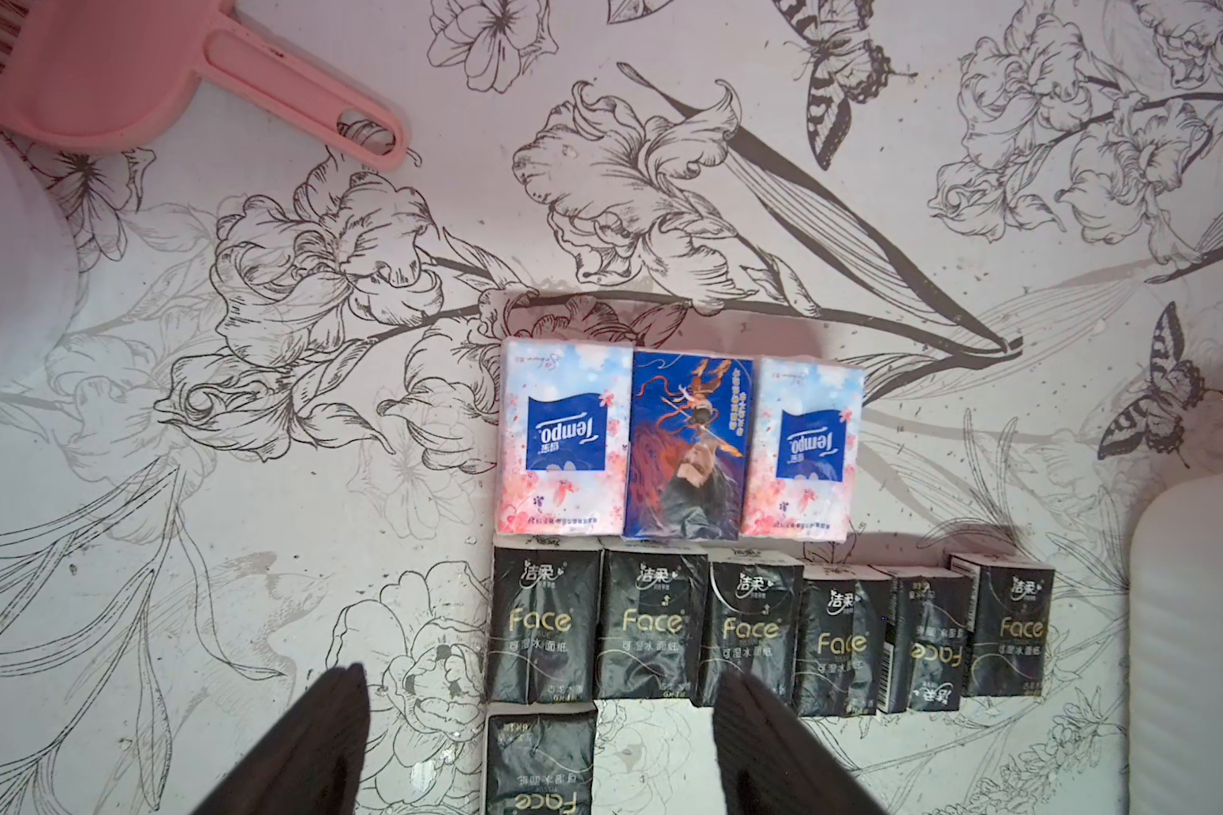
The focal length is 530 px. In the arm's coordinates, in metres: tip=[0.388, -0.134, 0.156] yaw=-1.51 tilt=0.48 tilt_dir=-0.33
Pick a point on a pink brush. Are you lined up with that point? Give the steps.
Pink brush: at (77, 32)
Spot straight below the gripper: (485, 511)
Error right in the picture ≈ -0.148 m
Error up in the picture ≈ 0.173 m
Picture right, in the arm's axes = (cos(yaw), sin(yaw)) = (cos(-1.51), sin(-1.51)) = (0.061, -0.998)
Picture up, in the arm's axes = (-sin(yaw), cos(yaw)) = (0.998, 0.061)
Move = error right * picture right + error up * picture up = -0.148 * (0.061, -0.998) + 0.173 * (0.998, 0.061) = (0.164, 0.158) m
New position = tip + move = (0.388, -0.134) + (0.164, 0.158) = (0.552, 0.024) m
Length of the move = sqrt(0.164^2 + 0.158^2) = 0.228 m
Lined up (within 0.02 m)? 0.228 >= 0.02, so no
